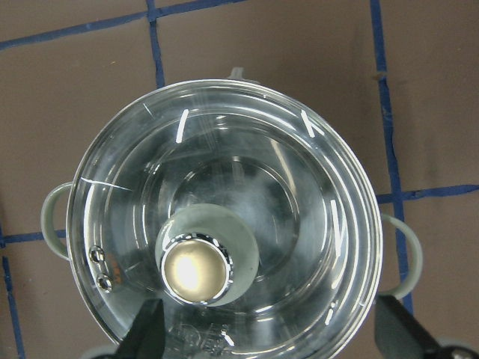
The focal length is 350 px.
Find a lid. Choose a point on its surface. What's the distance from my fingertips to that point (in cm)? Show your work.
Where the fingertips would meet: pixel (267, 307), depth ≈ 16.0 cm
Lid: pixel (313, 286), depth ≈ 31.0 cm
Ahead = object depth - fingertip depth = 31.0 - 16.0 = 15.0 cm
Right of the fingertips ≈ 5.1 cm
Down from the fingertips ≈ 3.8 cm
Total distance = sqrt(ahead^2 + right^2 + down^2) = sqrt(15.0^2 + 5.1^2 + 3.8^2) = 16.3 cm
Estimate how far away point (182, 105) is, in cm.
27.1
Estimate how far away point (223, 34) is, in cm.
38.1
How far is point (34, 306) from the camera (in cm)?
43.9
